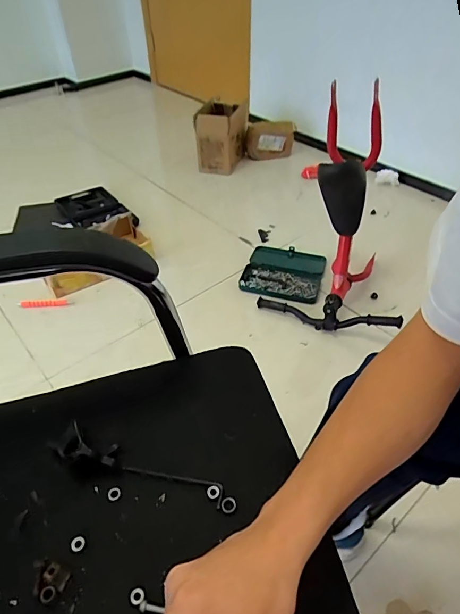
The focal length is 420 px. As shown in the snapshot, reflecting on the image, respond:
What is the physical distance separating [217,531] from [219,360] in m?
0.207

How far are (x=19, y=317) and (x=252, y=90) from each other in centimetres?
136.8

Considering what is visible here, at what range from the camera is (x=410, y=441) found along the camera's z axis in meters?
0.351

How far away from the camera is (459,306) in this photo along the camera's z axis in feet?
1.071

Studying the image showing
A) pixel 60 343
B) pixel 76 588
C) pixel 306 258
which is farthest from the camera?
pixel 306 258

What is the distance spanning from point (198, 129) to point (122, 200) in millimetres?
416

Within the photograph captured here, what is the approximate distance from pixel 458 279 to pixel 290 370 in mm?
780

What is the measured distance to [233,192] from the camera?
178.8cm

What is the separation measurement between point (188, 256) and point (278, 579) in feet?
4.633

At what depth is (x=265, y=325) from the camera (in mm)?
1178

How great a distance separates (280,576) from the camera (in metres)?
0.281

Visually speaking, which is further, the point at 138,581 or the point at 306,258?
the point at 306,258

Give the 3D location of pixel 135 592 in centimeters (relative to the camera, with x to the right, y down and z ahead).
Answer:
(-8.2, 24.8, 36.3)

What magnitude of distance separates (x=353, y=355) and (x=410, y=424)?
0.760 metres

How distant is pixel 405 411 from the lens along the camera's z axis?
354mm

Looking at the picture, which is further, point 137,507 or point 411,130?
point 411,130

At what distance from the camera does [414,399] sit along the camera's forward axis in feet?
1.174

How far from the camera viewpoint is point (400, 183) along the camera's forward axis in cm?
169.6

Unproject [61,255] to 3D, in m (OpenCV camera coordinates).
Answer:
(-0.158, -0.048, 0.391)

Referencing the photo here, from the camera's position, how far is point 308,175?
172.7 centimetres

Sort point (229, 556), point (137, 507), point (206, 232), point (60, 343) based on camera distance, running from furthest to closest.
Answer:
point (206, 232), point (60, 343), point (137, 507), point (229, 556)

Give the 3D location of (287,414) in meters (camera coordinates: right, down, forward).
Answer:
(0.138, 0.256, 1.003)
